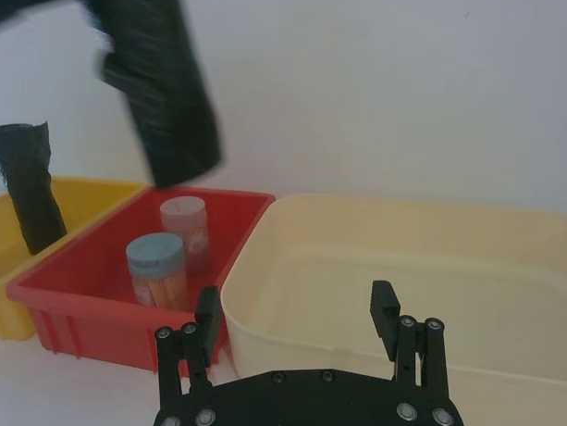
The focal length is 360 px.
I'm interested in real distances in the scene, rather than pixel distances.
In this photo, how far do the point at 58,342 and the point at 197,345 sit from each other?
0.242 m

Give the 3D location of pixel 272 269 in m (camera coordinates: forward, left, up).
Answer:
(0.425, 0.013, -0.065)

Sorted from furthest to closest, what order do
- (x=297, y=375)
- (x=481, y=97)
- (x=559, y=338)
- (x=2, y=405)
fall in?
(x=481, y=97) → (x=559, y=338) → (x=2, y=405) → (x=297, y=375)

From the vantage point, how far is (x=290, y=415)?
0.100 meters

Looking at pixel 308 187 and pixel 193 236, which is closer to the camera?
pixel 193 236

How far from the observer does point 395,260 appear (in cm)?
44.5

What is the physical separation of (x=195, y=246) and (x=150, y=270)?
106 mm

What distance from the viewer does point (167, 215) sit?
0.394 meters

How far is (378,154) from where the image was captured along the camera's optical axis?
1.572 feet

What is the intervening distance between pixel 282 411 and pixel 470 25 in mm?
430

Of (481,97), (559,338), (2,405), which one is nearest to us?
(2,405)

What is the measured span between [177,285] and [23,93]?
18.19 inches

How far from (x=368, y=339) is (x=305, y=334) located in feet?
0.196

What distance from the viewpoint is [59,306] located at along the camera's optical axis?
274mm

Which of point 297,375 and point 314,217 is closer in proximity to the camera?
point 297,375

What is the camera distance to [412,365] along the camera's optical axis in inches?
5.14

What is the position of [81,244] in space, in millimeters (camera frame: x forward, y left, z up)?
(371, 208, -32)

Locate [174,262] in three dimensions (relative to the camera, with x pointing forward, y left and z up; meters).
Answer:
(0.319, 0.096, -0.044)

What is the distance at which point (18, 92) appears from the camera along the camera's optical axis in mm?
561

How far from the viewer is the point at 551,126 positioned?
40.8 cm

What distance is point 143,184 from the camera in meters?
0.509

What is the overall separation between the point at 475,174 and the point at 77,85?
0.572m
